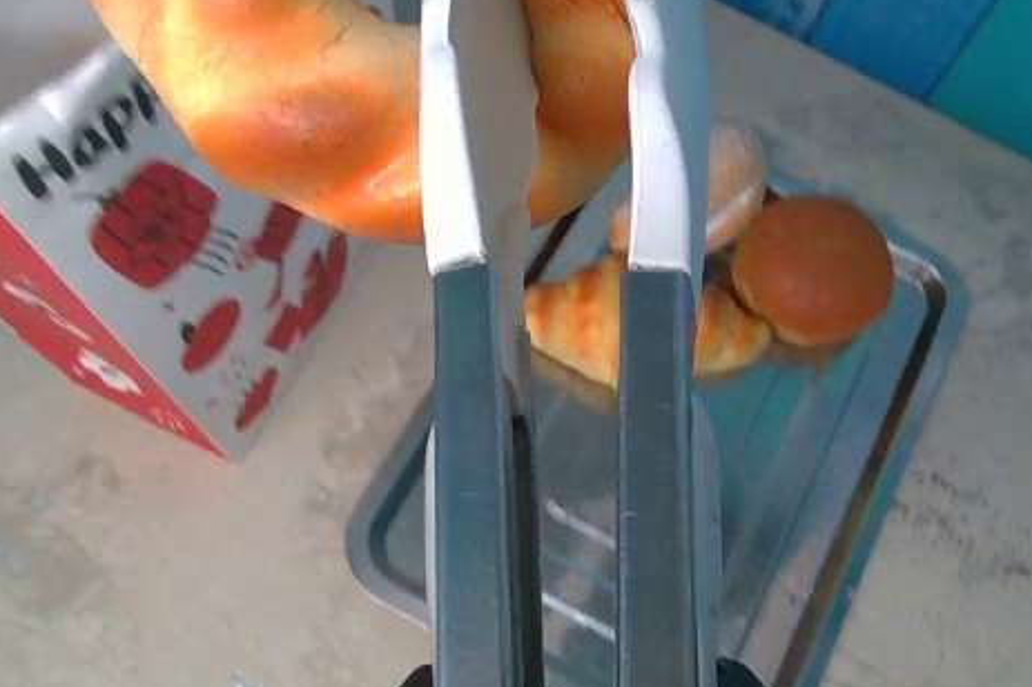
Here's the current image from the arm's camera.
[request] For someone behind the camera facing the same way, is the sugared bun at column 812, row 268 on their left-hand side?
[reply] no
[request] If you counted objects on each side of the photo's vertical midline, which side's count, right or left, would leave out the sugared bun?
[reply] left
